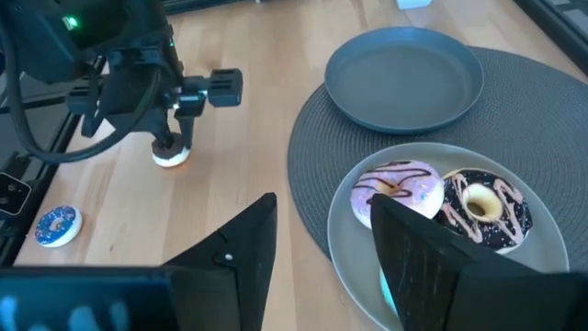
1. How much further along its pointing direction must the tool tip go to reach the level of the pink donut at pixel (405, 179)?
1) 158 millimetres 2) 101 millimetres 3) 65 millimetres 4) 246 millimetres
1
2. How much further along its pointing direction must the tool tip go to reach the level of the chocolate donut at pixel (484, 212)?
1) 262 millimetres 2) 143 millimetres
2
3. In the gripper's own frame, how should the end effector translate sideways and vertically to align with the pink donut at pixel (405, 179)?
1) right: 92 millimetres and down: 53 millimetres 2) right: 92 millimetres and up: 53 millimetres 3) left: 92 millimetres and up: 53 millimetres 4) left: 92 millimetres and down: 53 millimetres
1
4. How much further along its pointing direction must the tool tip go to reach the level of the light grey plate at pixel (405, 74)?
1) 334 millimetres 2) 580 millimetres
1
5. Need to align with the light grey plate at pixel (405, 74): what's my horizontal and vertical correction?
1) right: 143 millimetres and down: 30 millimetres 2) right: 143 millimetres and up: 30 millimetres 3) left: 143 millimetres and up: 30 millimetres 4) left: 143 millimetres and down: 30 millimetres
2
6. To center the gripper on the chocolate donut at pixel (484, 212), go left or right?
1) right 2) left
1
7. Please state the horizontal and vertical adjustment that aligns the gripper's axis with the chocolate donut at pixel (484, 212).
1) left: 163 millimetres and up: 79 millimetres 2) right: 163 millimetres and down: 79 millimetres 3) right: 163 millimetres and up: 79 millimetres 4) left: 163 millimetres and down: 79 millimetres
2
